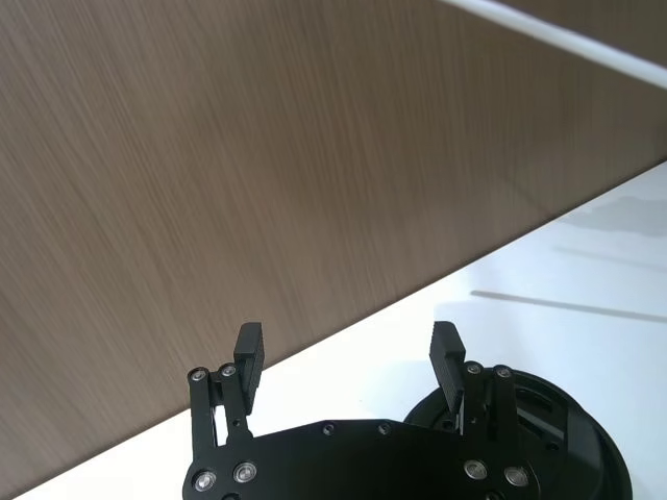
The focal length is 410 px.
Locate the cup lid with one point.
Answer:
(532,416)

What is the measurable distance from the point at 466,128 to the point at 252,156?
9.14 inches

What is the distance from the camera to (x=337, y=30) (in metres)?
0.346

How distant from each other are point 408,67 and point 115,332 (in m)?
0.354

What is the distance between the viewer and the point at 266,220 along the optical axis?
37.1 cm

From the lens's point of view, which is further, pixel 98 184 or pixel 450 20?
pixel 450 20

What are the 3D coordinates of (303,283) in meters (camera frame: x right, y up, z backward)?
(-0.028, -0.032, -0.408)

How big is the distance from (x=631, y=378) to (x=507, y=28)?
13.63 inches

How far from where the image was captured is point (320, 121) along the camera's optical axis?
1.194ft

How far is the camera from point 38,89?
274mm

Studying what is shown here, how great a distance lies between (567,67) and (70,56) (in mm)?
494

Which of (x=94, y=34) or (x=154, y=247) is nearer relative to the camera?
(x=94, y=34)

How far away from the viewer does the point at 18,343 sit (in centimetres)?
31.5

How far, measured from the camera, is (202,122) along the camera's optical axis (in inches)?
12.75

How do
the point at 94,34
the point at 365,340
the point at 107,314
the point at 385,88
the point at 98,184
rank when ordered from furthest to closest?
the point at 365,340 > the point at 385,88 > the point at 107,314 > the point at 98,184 > the point at 94,34

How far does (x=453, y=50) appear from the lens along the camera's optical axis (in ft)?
1.309

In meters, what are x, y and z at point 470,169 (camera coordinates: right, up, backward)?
(0.153, 0.092, -0.453)

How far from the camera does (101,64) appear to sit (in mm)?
285
